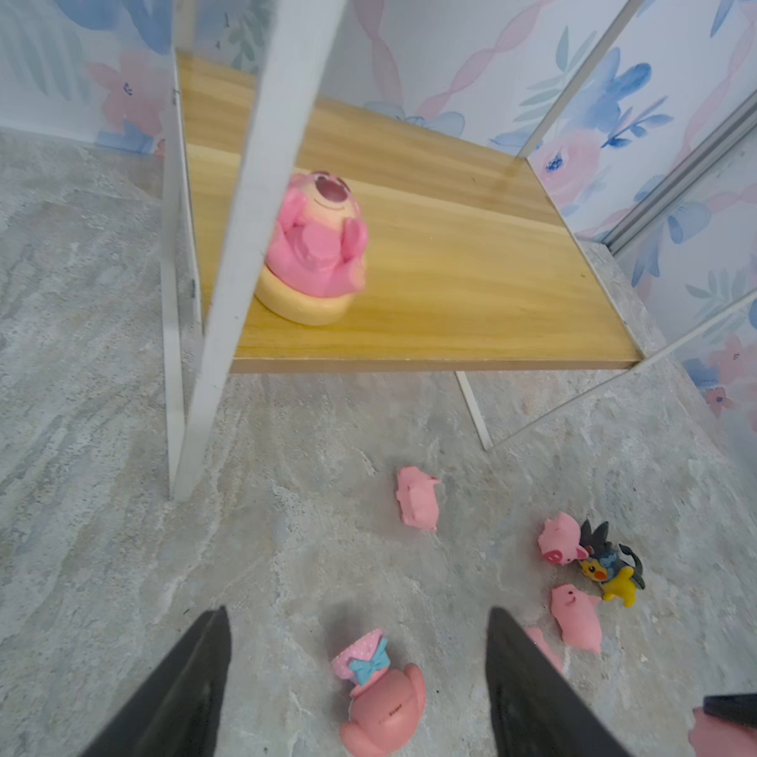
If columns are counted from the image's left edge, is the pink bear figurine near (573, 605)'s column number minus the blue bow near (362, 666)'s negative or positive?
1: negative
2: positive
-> 2
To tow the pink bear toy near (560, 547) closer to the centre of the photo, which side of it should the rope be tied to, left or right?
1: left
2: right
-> 1
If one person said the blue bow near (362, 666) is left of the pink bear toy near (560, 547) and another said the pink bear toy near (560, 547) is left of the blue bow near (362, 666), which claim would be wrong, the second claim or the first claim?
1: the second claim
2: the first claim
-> 1
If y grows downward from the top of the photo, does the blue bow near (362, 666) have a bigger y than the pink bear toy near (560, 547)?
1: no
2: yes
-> 2
